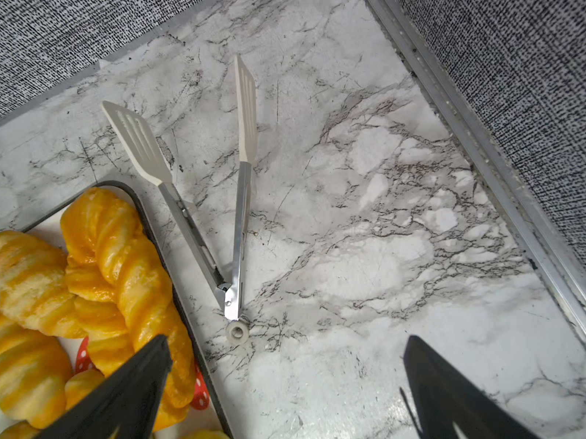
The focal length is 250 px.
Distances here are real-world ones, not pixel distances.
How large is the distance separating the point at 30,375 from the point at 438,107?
0.491 m

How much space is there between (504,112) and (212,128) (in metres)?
0.331

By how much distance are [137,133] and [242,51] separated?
158 millimetres

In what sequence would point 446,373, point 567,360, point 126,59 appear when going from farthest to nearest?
point 126,59 → point 567,360 → point 446,373

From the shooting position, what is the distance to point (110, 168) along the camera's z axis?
29.9cm

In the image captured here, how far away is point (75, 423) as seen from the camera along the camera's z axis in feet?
0.179

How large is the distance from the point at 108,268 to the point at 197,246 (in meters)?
0.083

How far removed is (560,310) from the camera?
0.752ft

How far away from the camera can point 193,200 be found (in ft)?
0.923

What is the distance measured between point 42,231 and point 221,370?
25.8cm

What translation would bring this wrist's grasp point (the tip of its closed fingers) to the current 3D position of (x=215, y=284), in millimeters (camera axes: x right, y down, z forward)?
(-73, 12, 146)

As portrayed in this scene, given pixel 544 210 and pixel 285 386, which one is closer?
pixel 285 386

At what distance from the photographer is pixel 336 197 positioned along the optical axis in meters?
0.263

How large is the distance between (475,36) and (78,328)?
0.504 meters

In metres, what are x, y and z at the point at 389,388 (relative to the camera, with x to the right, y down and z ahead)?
(0.090, 0.147, 0.235)

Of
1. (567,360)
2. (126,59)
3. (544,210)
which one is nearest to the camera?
(567,360)

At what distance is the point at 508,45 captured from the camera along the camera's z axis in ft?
0.772

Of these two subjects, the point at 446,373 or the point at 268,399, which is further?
the point at 268,399

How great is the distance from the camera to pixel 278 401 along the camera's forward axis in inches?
9.60

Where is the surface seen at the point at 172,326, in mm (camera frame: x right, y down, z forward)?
(-111, 92, 228)

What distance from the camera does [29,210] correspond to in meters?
0.304

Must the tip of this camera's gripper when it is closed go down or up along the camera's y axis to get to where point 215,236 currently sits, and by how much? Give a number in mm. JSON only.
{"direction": "up", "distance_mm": 30}

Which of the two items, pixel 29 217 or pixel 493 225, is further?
pixel 29 217

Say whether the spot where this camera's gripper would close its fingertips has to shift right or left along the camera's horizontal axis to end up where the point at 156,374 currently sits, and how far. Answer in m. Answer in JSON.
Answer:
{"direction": "left", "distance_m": 0.041}

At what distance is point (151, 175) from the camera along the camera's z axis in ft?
0.771

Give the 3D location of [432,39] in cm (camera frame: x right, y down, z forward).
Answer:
(18.1, -22.0, 31.5)

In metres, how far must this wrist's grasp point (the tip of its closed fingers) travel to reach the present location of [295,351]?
0.169
